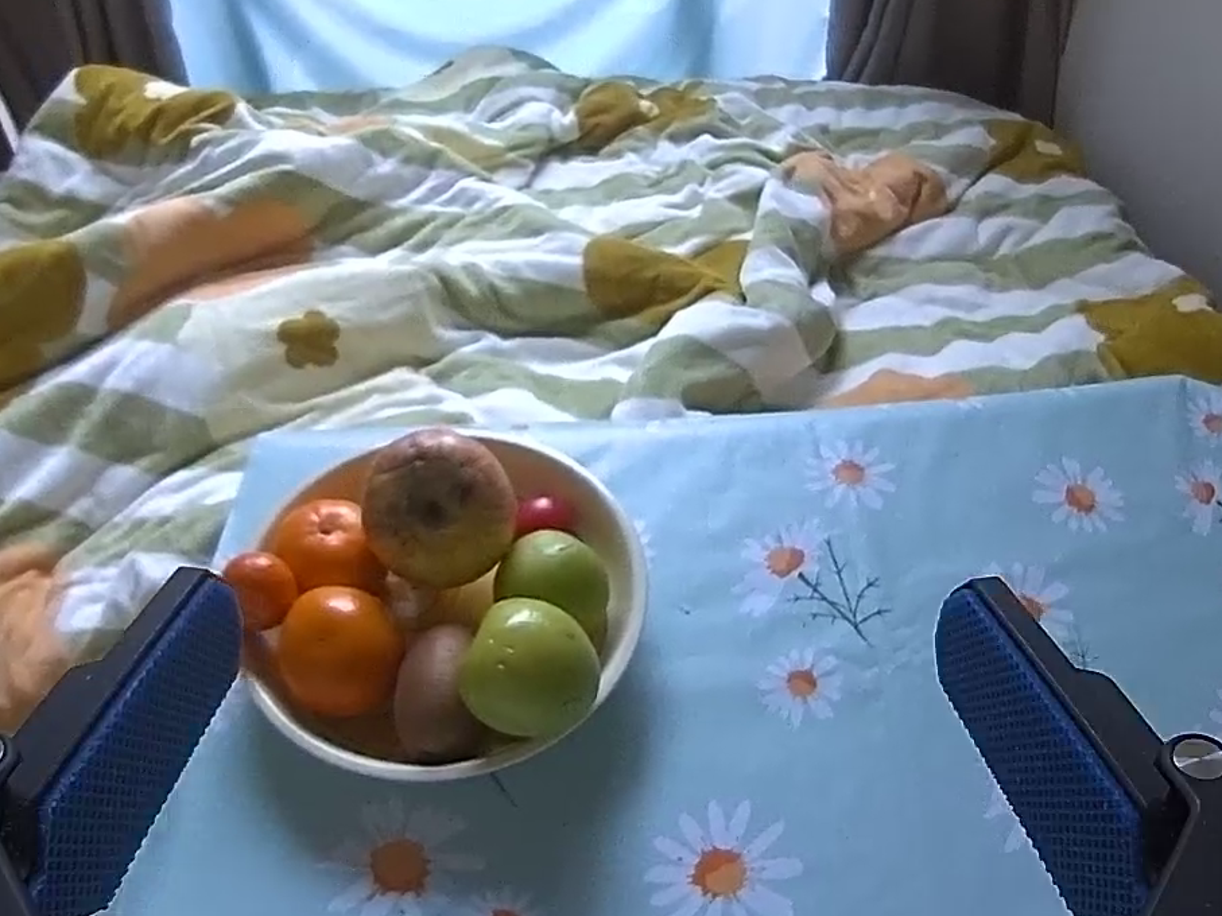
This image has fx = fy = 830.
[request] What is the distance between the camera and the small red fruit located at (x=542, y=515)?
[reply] around 41.4 centimeters
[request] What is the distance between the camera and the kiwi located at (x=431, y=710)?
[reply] around 30.9 centimeters
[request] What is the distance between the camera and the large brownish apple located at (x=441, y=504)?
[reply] around 35.6 centimeters
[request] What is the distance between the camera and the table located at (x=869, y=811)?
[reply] around 30.5 centimeters
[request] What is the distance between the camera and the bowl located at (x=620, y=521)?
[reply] around 40.0 centimeters
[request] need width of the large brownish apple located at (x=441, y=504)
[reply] around 7.0 centimeters
